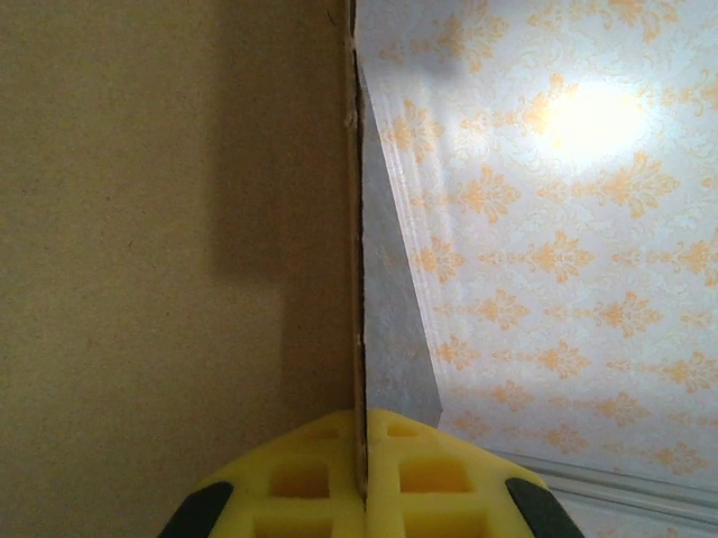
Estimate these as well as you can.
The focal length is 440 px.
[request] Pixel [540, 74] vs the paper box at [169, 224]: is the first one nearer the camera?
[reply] No
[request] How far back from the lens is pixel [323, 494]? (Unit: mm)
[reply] 68 mm
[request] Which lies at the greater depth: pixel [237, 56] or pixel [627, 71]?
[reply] Pixel [627, 71]
